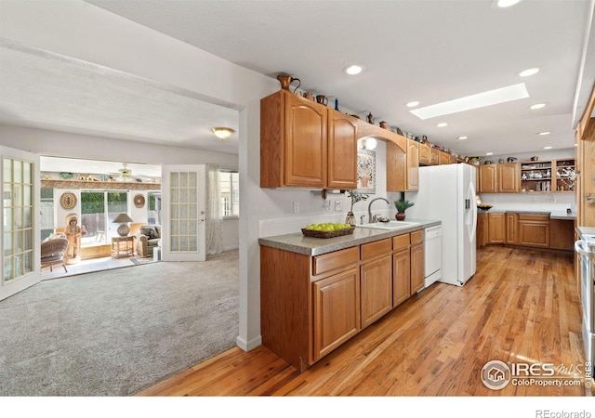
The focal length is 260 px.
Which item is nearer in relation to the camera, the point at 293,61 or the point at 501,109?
the point at 293,61

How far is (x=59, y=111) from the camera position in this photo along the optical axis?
3387mm

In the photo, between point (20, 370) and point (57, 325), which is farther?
point (57, 325)

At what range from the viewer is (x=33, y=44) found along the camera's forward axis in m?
1.34

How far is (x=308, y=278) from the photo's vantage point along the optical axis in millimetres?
1834

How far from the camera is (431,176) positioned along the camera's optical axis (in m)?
3.95

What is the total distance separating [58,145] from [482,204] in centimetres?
912

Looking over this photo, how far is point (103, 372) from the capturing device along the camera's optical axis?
6.20 ft

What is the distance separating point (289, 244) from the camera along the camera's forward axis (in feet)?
6.45

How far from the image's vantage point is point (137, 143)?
202 inches

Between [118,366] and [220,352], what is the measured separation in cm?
73

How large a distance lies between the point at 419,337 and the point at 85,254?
8756 mm

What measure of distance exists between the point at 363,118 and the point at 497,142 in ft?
12.3

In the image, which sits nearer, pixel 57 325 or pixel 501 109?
pixel 57 325

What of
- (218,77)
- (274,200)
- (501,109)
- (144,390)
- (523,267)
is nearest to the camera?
(144,390)

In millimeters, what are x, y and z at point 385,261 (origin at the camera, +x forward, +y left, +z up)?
(2590, -867, -518)

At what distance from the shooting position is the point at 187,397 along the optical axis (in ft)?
5.34

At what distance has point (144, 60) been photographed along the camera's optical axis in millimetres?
1684

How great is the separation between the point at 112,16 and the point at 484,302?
4.26 m

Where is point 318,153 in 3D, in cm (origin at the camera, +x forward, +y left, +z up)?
(238, -19, 50)

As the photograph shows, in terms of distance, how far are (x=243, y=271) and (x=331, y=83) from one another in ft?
6.42

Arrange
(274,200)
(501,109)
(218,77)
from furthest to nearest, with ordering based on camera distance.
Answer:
(501,109) → (274,200) → (218,77)

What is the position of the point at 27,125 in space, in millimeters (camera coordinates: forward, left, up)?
(3947, 4061, 1251)
